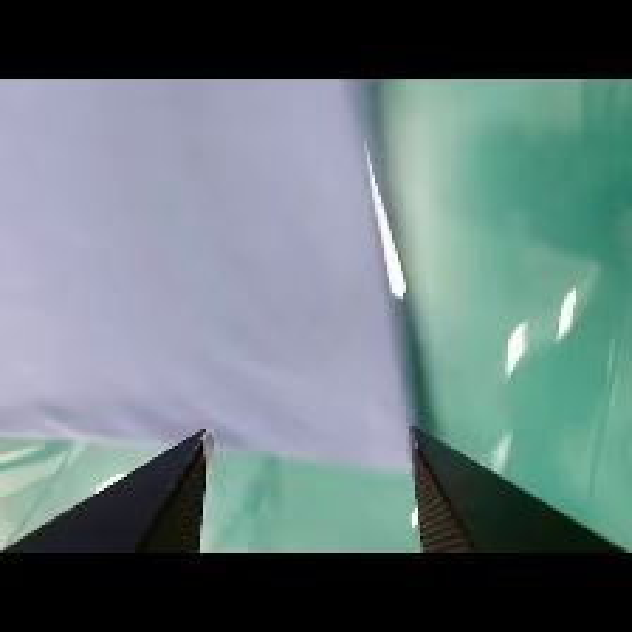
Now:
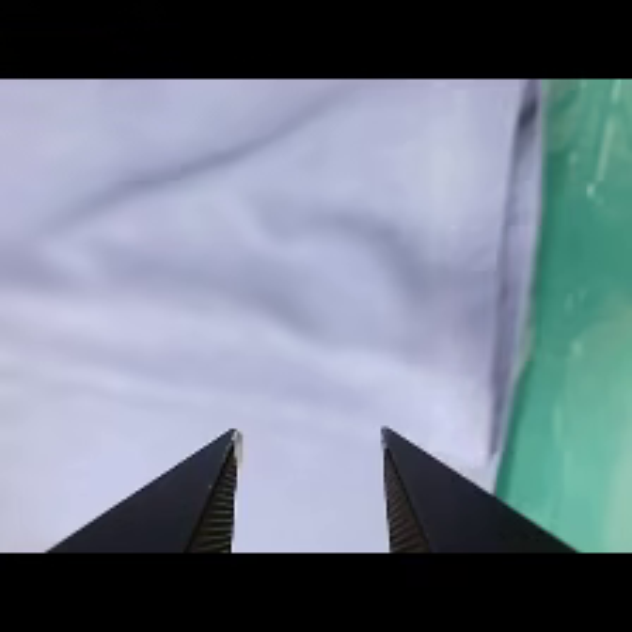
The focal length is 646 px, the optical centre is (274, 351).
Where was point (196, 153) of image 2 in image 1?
out of view
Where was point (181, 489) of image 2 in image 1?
on the gripper
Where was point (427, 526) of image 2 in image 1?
on the gripper
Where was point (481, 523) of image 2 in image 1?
on the gripper
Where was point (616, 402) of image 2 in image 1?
out of view
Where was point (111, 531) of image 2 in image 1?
on the gripper
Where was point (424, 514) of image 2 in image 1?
on the gripper
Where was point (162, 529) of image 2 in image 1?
on the gripper
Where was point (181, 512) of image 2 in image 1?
on the gripper
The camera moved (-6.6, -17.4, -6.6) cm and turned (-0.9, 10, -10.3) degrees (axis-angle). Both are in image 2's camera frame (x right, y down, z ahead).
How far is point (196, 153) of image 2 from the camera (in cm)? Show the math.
Match in image 1: out of view, so can't triangulate
Estimated depth ≈ 23.5 cm
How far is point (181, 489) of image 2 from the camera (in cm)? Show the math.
Match in image 1: it moves with the camera, so can't triangulate
Estimated depth ≈ 12.9 cm
